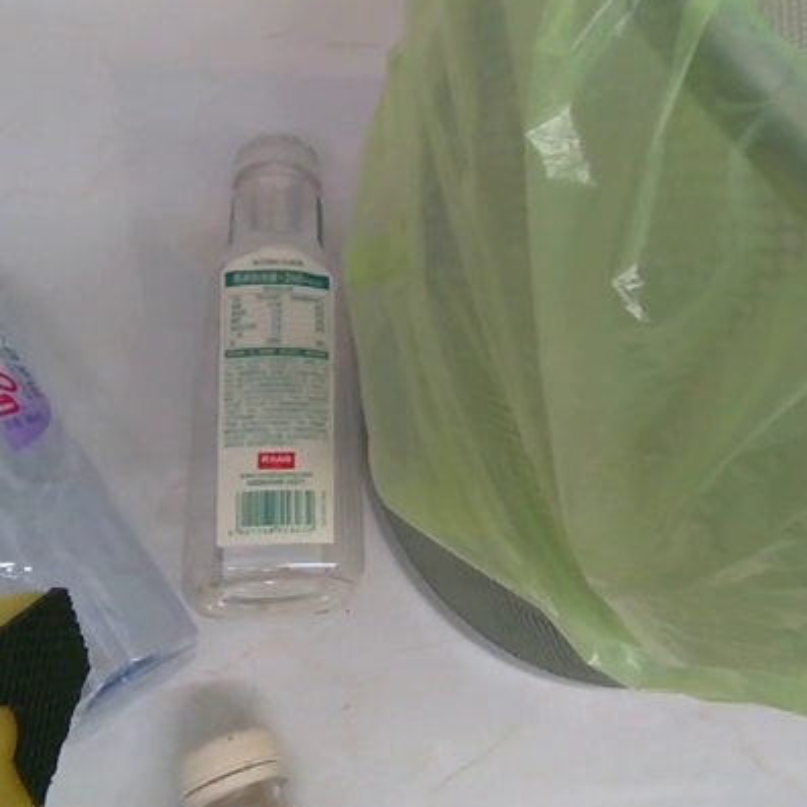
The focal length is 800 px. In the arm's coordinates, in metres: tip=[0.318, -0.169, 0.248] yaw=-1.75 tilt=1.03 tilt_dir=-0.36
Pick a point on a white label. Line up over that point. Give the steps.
White label: at (277, 297)
Spot straight below the gripper: (286, 763)
Error right in the picture ≈ -0.024 m
Error up in the picture ≈ 0.151 m
Picture right, in the arm's axes = (cos(yaw), sin(yaw)) = (cos(-1.75), sin(-1.75)) = (-0.178, -0.984)
Picture up, in the arm's axes = (-sin(yaw), cos(yaw)) = (0.984, -0.178)
Move = error right · picture right + error up · picture up = -0.024 · (-0.178, -0.984) + 0.151 · (0.984, -0.178) = (0.153, -0.003) m
Goal = tip + move = (0.318, -0.169) + (0.153, -0.003) = (0.471, -0.172) m
Length of the move = √(0.153² + (-0.003)²) = 0.153 m
Lined up before the move (within 0.02 m)? 0.153 ≥ 0.02, so no
